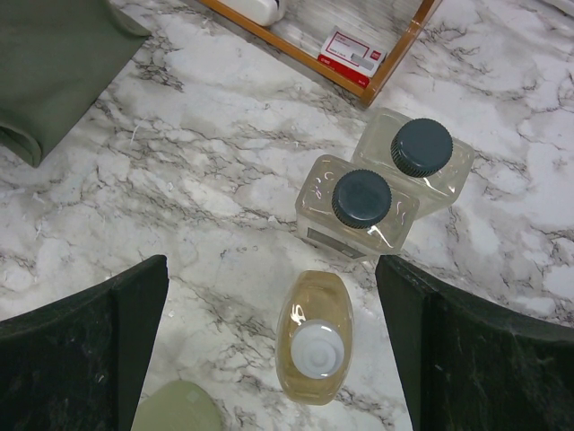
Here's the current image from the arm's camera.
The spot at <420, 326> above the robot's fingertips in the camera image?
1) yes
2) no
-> 2) no
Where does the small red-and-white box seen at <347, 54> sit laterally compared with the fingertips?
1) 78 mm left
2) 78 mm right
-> 2) 78 mm right
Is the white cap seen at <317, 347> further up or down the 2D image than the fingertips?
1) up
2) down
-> 2) down
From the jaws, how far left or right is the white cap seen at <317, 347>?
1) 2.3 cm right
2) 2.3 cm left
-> 1) 2.3 cm right
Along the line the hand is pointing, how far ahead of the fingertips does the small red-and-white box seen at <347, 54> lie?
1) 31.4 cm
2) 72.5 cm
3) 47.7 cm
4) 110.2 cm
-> 1) 31.4 cm
